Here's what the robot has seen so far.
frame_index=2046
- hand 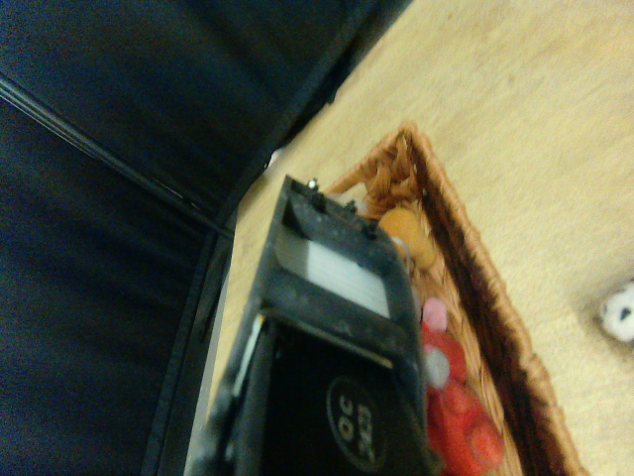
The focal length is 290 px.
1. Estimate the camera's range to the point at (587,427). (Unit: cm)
14.2cm
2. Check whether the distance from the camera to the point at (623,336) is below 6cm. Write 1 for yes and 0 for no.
0
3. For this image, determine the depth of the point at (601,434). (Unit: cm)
13.7cm
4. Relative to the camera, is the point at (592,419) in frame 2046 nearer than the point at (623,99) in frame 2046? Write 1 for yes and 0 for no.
1
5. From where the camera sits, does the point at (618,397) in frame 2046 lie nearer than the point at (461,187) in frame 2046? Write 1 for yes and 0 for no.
1
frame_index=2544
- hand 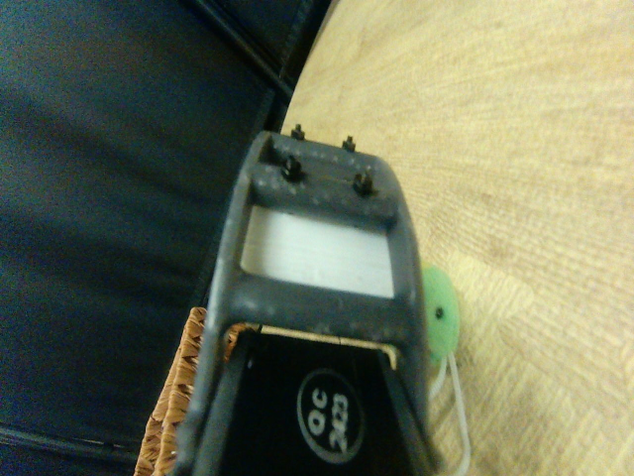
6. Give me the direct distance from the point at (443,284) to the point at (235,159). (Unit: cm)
40.9cm
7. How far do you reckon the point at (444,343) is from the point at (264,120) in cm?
44.5cm
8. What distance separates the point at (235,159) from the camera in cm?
49.1cm
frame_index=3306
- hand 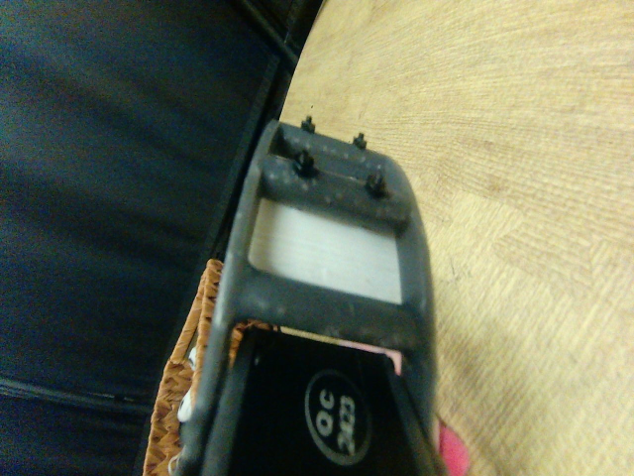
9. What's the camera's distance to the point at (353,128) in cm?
27.0cm
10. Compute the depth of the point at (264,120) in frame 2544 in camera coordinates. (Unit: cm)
50.1cm
